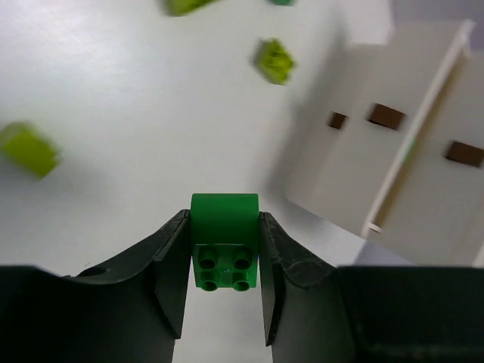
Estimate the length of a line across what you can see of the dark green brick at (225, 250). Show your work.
Actual size: about 4.8 cm
Edges: (225, 193), (225, 287)
Apparent size = 287 - 193 = 94 px
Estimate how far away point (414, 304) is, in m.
0.031
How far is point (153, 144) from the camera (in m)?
0.285
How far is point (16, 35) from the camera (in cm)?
19.1
